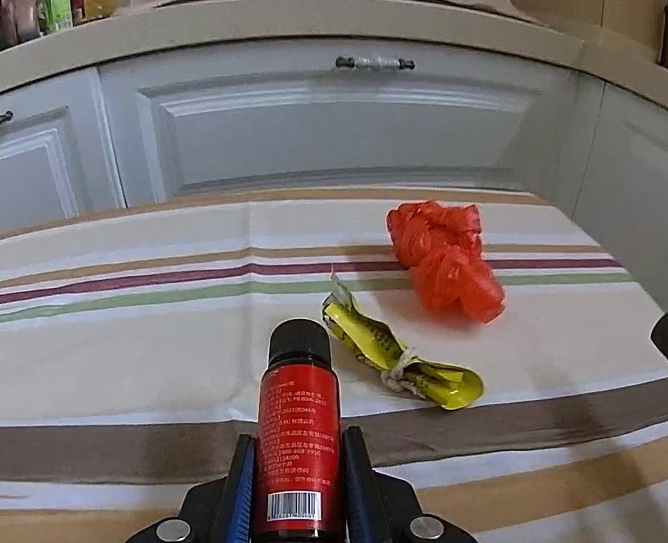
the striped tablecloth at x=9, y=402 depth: 17 centimeters
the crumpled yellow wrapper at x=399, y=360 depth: 19 centimeters
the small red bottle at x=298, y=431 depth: 10 centimeters
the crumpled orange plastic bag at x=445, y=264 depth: 23 centimeters
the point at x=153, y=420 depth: 17 centimeters
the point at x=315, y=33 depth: 54 centimeters
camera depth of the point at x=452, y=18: 56 centimeters
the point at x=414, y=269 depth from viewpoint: 24 centimeters
